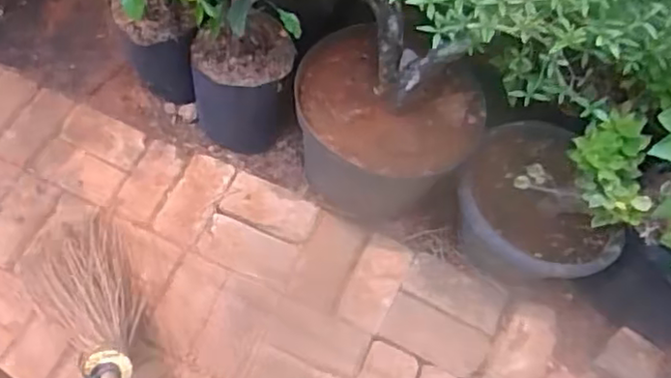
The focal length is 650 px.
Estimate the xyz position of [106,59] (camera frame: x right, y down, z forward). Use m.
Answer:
(-0.557, -0.315, 1.549)

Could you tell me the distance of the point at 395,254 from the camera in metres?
1.375

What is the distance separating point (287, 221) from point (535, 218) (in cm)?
49.6

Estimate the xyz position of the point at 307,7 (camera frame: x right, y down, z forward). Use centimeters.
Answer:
(-6.2, -38.7, 141.1)

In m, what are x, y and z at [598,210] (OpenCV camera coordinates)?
(0.404, 0.035, 1.055)

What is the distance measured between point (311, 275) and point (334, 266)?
0.049 meters

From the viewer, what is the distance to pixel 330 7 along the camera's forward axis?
140.3 centimetres

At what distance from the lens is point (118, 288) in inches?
44.18

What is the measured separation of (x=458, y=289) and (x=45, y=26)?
1.180 m

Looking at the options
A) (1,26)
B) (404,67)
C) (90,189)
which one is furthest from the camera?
(1,26)

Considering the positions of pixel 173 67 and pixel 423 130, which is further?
pixel 173 67

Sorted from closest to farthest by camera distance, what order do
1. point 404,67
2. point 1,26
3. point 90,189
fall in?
1. point 404,67
2. point 90,189
3. point 1,26

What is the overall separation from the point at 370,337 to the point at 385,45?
56.2 centimetres

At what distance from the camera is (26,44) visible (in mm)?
1558

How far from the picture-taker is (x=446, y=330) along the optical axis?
133.4cm

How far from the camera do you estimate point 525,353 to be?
4.382ft

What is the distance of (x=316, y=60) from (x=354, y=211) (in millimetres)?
331

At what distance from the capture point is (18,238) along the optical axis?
51.61 inches

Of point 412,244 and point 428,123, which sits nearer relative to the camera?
point 428,123

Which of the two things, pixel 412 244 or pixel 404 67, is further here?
pixel 412 244

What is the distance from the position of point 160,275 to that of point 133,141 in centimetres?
34.4

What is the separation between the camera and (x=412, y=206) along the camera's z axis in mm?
1420

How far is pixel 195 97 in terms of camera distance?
58.42 inches
